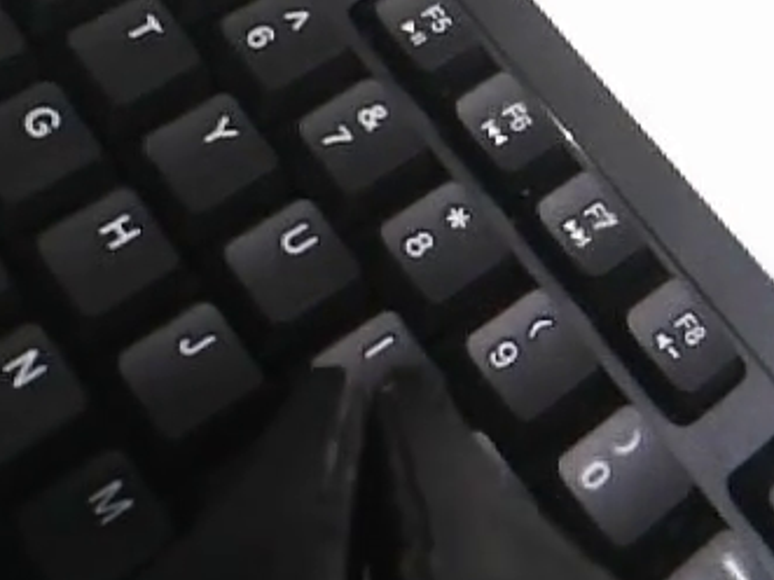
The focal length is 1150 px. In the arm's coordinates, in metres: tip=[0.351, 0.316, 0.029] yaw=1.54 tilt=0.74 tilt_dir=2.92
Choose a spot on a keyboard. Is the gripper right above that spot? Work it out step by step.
Keyboard: at (78, 90)
Where the gripper would land: (325, 529)
Gap right in the image: about -0.035 m
Gap up in the image: about 0.058 m
Image right, in the arm's axes = (cos(yaw), sin(yaw)) = (cos(1.54), sin(1.54)) = (0.031, 1.000)
Image up, in the arm's axes = (-sin(yaw), cos(yaw)) = (-1.000, 0.031)
Move = gap right * image right + gap up * image up = -0.035 * (0.031, 1.000) + 0.058 * (-1.000, 0.031) = (-0.059, -0.033) m
Target = tip + move = (0.351, 0.316) + (-0.059, -0.033) = (0.292, 0.283) m
Distance to move = sqrt((-0.059)^2 + (-0.033)^2) = 0.068 m
Lined up (within 0.02 m)? 0.068 >= 0.02, so no
